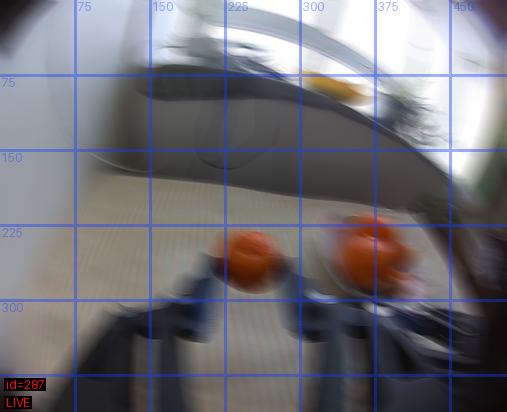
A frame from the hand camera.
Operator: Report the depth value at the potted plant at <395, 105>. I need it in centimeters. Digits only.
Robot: 41.7
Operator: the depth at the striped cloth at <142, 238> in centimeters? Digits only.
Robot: 20.5
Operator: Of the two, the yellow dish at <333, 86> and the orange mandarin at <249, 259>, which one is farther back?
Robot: yellow dish
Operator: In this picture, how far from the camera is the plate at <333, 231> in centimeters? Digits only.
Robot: 25.6
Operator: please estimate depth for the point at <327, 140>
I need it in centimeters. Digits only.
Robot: 43.4
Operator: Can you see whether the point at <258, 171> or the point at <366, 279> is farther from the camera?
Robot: point at <258, 171>
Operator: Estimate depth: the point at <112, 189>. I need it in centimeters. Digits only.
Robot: 25.0
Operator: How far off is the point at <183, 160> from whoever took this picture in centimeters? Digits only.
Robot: 41.1
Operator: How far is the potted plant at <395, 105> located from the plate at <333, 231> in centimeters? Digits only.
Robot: 52.7
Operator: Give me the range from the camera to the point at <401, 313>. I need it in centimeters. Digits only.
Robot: 10.6
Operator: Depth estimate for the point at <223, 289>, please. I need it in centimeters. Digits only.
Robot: 18.5
